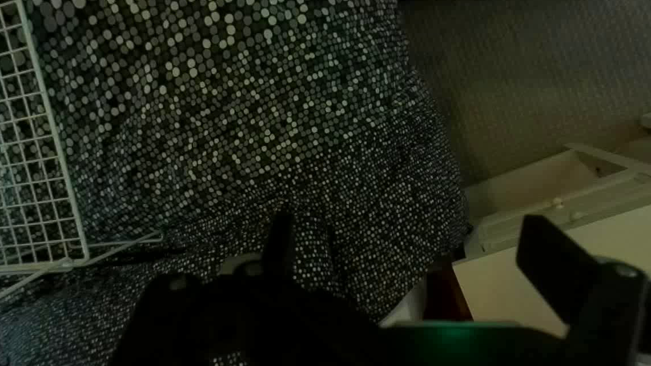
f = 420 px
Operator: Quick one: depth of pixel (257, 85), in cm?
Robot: 59.2 cm
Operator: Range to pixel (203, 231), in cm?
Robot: 66.0 cm
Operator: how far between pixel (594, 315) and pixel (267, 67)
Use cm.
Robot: 55.0 cm
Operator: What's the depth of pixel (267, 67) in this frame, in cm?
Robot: 58.7 cm
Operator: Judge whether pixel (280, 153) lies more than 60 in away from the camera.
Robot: No
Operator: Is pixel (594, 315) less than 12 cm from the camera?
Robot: Yes
